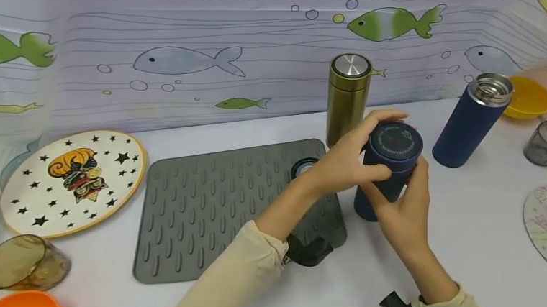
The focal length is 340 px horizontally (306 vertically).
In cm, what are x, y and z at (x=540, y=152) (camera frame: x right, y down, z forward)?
(49.4, 0.2, 56.5)

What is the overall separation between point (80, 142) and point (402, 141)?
58.5cm

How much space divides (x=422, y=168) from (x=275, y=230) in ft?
0.640

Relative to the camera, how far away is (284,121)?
26.94 inches

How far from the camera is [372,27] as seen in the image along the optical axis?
1.651 feet

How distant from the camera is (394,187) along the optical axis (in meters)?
0.417

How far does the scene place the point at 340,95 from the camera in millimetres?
507

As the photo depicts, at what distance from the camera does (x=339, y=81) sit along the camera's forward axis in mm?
477

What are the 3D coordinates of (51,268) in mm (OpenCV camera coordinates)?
(-295, 170, 537)

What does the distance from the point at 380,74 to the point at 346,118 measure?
149 mm

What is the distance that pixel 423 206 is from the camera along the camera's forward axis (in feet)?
1.311

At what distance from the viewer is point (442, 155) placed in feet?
1.921

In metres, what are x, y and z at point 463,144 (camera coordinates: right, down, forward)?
(0.325, -0.015, 0.541)

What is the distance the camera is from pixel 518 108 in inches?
25.19

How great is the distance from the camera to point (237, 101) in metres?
0.656

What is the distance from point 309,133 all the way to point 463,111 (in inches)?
10.96

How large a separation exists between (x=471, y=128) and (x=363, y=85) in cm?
20.4

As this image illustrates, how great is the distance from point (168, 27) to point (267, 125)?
0.915 feet
